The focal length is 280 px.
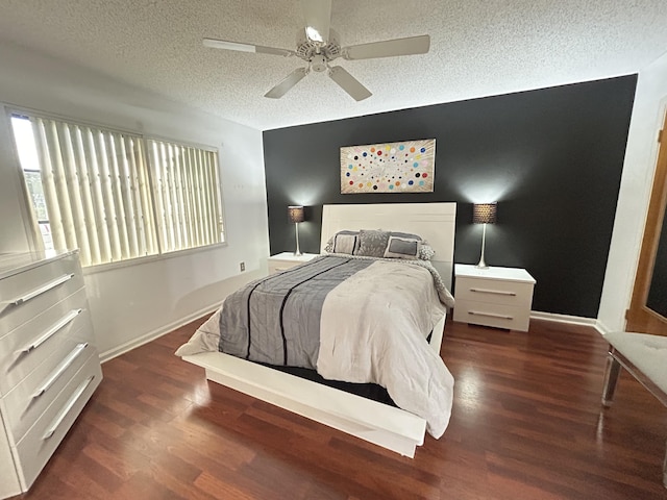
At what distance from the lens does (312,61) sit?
1.73 meters

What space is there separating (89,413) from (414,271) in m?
2.51

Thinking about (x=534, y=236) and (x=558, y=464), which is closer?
(x=558, y=464)

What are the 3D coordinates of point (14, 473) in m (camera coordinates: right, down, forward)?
(-1.42, 0.99, 1.23)

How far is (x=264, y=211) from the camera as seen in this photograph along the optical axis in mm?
4305

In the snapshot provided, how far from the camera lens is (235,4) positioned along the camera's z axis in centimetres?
153

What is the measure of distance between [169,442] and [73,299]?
43.6 inches

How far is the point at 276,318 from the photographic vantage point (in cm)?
180

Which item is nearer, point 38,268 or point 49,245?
point 38,268

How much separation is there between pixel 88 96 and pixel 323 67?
198 cm

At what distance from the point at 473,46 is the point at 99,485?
336cm

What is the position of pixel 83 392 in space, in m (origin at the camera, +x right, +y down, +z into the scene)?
(-1.61, 0.92, 1.78)

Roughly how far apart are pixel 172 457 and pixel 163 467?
0.18 feet

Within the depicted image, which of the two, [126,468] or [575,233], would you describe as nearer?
[126,468]

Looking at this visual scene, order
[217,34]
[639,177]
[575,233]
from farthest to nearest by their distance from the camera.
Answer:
[575,233] > [639,177] > [217,34]

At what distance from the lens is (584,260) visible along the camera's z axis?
9.11ft

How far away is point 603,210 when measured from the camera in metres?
2.66

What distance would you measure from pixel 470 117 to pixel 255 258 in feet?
10.9

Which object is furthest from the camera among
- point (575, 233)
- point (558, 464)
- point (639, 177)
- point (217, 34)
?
point (575, 233)

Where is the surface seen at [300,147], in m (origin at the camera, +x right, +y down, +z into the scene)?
(-0.46, -1.45, 3.90)

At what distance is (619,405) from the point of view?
1748 mm

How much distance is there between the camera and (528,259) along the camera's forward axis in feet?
9.71

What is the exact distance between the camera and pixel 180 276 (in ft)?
10.0
